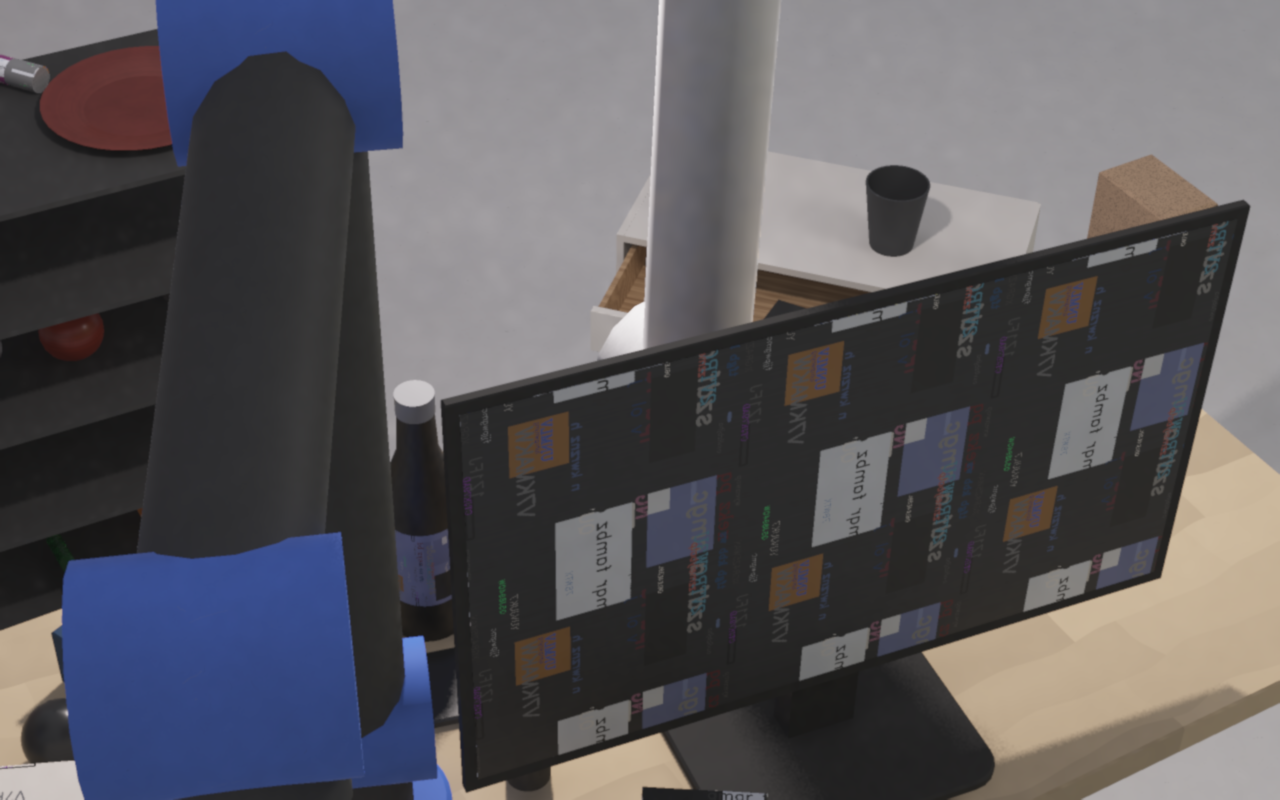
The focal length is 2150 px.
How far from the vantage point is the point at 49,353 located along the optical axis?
8.822ft

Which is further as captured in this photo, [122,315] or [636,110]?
[636,110]

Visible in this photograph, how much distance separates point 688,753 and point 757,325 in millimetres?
415

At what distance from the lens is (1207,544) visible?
5.908ft

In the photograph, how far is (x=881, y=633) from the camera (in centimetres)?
156.6

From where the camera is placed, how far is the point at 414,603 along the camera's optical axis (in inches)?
65.93

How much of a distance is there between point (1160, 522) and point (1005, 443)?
19.9 cm

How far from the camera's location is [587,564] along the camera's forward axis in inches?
55.01

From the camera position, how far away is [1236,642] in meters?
1.715

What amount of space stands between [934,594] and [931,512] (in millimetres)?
87

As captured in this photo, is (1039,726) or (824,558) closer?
(824,558)

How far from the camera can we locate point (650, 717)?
1.520m

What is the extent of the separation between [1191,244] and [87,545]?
6.033 ft

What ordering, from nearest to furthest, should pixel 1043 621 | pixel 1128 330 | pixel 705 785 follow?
pixel 1128 330 < pixel 705 785 < pixel 1043 621

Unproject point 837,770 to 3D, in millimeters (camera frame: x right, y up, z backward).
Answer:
(146, -274, -1594)

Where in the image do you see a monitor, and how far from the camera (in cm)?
[824,515], 146.1 cm

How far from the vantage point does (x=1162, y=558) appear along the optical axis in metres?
1.649

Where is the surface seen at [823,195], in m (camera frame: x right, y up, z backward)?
(0.262, 0.292, -3.078)
